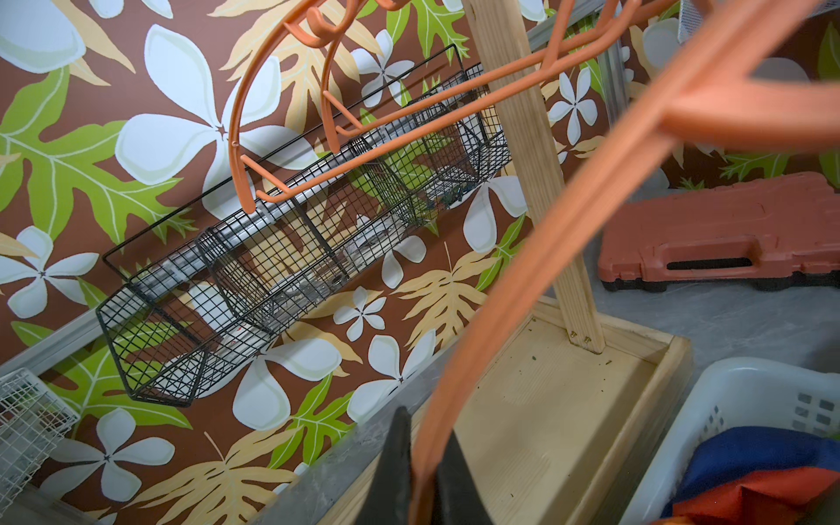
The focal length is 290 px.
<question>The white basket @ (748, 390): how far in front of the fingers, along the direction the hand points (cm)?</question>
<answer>Around 11.6 cm to go.</answer>
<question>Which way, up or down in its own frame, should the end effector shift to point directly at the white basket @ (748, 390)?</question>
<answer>In the gripper's own frame, the vertical direction toward the white basket @ (748, 390) is down.</answer>
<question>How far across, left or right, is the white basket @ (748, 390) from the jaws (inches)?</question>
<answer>For the white basket @ (748, 390): 11.2 in to the right.</answer>
